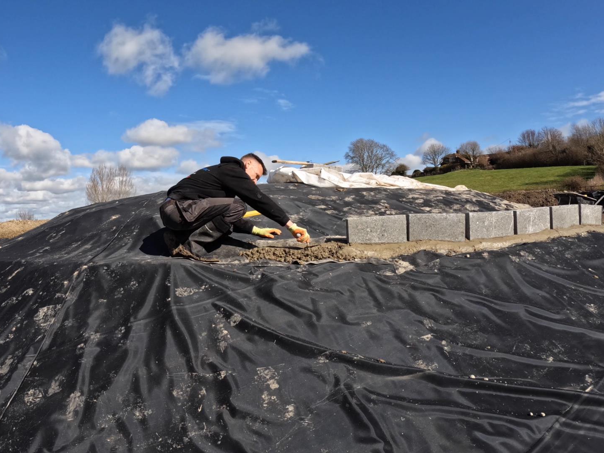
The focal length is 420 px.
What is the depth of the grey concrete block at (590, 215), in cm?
495.7
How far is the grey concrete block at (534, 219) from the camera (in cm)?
421.1
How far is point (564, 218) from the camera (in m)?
4.605
